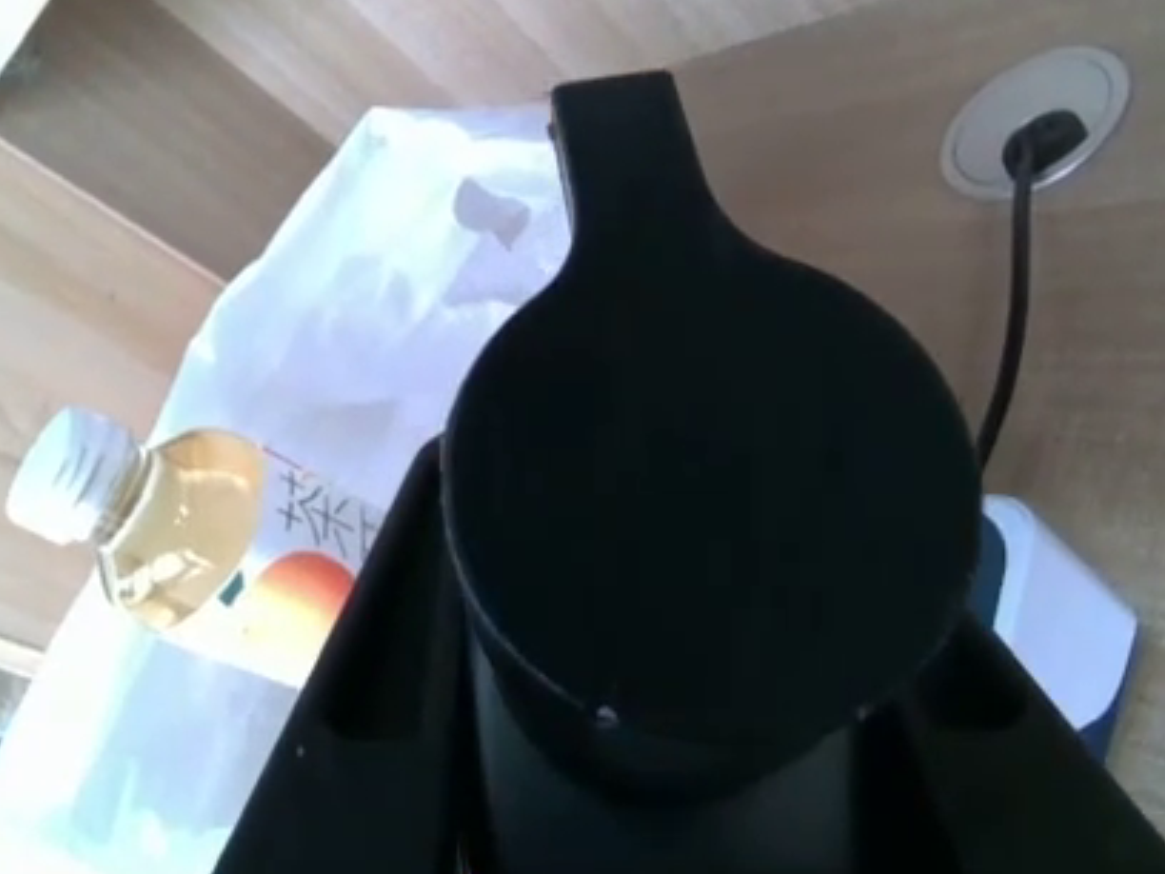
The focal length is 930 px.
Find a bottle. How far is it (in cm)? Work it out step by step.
Pixel: (227, 535)
Edges: (138, 619), (233, 436)
Size in the image = sqrt((233 - 138)^2 + (619 - 436)^2) = 206 px
Physical size ≈ 6.4 cm
Depth = focal length * physical size / size in the image = 930 * 6.4 / 206 = 28.9 cm
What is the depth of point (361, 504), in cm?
33.1
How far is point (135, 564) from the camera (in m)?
0.285
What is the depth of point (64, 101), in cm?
61.2
